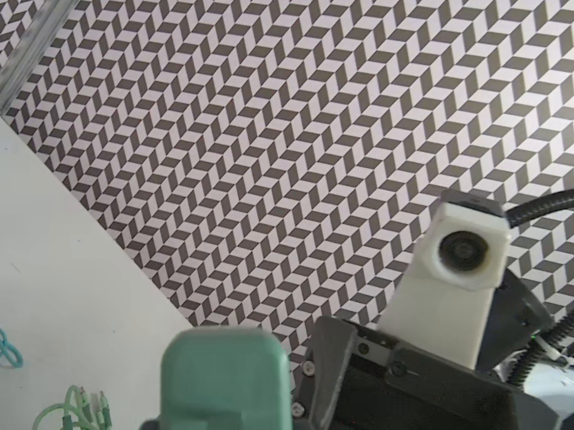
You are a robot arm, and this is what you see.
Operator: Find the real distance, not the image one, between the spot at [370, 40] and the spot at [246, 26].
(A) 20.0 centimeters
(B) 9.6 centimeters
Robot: A
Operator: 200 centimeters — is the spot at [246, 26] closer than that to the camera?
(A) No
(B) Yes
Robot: B
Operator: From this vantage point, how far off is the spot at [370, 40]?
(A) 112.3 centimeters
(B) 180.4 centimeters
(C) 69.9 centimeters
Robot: C
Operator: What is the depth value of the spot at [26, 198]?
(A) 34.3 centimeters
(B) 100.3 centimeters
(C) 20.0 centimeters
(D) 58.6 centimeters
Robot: D
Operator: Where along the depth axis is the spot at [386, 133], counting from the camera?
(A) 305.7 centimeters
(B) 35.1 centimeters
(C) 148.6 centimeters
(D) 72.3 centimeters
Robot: D
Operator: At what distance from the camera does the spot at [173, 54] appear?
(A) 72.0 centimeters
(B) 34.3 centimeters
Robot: A
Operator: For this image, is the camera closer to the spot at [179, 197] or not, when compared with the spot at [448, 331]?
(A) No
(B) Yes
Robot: A
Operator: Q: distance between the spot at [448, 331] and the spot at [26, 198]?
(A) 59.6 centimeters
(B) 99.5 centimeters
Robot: A
